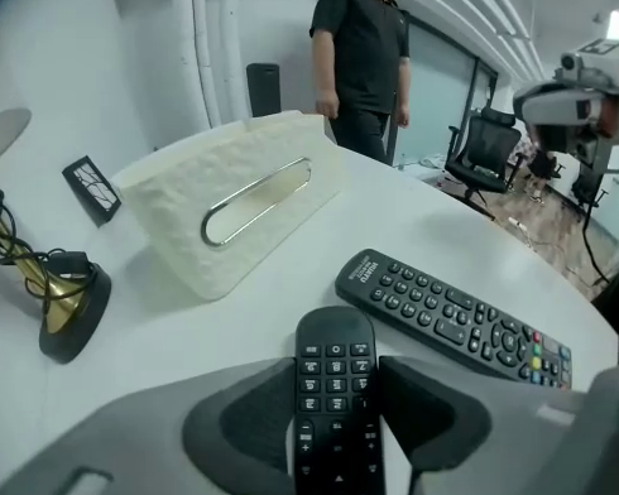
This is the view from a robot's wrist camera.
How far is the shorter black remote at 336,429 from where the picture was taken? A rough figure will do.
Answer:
66 mm
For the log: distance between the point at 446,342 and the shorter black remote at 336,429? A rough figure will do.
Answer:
77 mm
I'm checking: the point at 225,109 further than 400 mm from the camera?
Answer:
Yes
